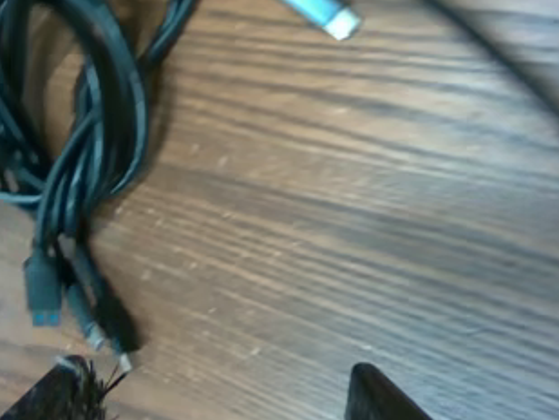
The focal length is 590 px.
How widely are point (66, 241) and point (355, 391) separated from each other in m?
0.177

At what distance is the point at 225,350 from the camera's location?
0.730 ft

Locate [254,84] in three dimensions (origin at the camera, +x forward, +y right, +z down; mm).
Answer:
(198, -9, -43)

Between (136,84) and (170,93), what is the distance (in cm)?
1.5

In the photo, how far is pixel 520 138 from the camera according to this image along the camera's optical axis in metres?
0.164

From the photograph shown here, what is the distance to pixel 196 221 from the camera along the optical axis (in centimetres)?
21.9

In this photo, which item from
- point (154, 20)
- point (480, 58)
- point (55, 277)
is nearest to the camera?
point (480, 58)

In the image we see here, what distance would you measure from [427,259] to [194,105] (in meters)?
0.097

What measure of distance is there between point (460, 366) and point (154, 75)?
0.474ft

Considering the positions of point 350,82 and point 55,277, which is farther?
point 55,277

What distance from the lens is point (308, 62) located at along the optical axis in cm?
18.8

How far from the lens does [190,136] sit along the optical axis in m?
0.214

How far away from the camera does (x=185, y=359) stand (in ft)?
0.763

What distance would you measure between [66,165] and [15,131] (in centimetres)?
3.9

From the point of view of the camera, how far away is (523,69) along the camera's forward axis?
6.31 inches

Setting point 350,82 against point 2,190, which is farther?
point 2,190

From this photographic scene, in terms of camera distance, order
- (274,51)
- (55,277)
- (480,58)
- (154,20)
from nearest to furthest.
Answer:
(480,58), (274,51), (154,20), (55,277)

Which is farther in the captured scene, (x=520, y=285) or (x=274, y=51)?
(x=274, y=51)

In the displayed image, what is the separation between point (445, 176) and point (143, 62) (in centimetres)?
11.4

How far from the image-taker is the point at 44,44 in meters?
0.242

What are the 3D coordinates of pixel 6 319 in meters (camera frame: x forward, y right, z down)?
(0.285, -0.136, 0.055)

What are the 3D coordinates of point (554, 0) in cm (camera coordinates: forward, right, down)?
(15.4, 7.1, -5.4)

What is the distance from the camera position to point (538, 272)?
0.168 meters
